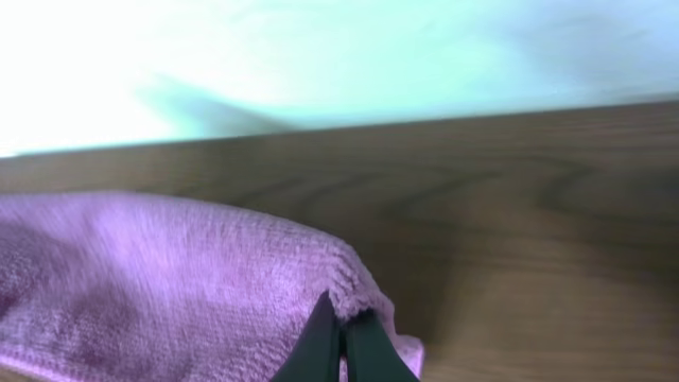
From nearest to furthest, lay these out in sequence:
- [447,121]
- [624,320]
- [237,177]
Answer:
[624,320] → [447,121] → [237,177]

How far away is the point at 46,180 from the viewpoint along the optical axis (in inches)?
22.88

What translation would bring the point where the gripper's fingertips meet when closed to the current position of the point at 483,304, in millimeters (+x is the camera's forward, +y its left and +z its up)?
(182, -119, -58)

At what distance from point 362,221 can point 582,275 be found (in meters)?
0.187

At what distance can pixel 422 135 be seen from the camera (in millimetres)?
365

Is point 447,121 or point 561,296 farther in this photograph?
point 447,121

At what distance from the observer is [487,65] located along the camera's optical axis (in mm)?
318

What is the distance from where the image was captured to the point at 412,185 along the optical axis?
1.129 feet

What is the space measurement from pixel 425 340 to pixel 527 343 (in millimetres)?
75

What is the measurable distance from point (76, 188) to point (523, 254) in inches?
24.55

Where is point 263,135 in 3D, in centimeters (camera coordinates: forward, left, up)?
(45.2, 9.5, 7.1)

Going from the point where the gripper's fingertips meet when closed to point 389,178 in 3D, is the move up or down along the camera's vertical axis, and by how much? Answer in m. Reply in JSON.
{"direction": "up", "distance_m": 0.046}

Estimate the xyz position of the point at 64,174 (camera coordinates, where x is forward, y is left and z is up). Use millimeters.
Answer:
(570, 456, 25)

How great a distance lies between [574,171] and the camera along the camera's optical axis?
0.974ft

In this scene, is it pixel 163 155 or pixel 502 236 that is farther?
pixel 163 155

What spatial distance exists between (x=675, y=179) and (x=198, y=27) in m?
0.447

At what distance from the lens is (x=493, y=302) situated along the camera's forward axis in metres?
0.275

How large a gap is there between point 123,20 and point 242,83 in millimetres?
136

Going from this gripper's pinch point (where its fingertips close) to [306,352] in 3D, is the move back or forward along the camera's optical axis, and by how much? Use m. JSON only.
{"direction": "back", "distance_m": 0.030}

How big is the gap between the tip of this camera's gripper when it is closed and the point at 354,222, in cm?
25.4

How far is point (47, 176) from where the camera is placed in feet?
1.919

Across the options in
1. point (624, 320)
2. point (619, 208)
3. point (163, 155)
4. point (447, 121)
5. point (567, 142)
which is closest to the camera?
point (624, 320)

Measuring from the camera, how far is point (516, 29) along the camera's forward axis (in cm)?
28.4

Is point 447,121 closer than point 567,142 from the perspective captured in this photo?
No

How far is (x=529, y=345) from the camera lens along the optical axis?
0.836 ft

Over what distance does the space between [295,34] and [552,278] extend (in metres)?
0.314

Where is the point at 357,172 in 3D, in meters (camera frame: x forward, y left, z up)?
(0.373, -0.022, 0.019)
